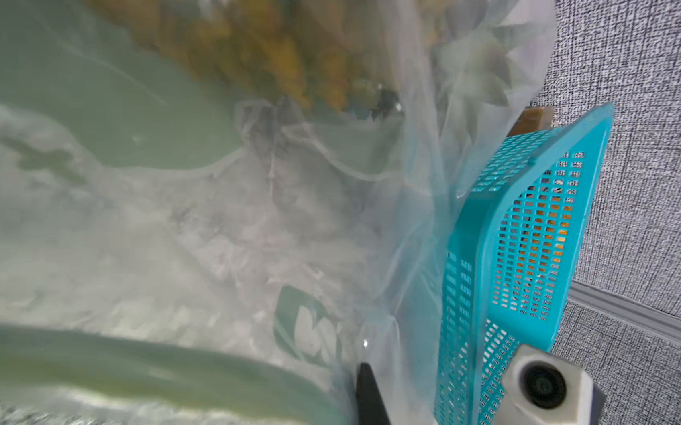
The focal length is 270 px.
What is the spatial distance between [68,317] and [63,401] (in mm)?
42

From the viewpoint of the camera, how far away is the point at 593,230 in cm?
53.2

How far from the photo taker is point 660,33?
30.1cm

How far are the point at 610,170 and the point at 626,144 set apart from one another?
5.2cm

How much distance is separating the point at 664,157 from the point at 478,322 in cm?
44.3

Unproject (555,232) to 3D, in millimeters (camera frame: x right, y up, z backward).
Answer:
(290, -25, -352)

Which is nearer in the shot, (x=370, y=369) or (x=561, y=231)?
(x=370, y=369)

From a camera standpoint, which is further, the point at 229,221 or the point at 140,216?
the point at 229,221

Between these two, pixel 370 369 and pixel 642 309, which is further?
pixel 642 309

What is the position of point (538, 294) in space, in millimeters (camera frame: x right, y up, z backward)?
(306, -119, -402)

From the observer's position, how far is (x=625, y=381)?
545 mm

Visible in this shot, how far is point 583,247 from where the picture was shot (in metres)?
0.58

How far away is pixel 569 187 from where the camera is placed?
32.0 cm

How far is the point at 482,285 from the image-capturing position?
0.17 metres

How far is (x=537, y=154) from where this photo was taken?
0.17 m

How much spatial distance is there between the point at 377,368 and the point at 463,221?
0.11 metres

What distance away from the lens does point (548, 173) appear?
1.090 feet

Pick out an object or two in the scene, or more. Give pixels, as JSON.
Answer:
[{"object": "pale green zip strip", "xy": [129, 368]}]
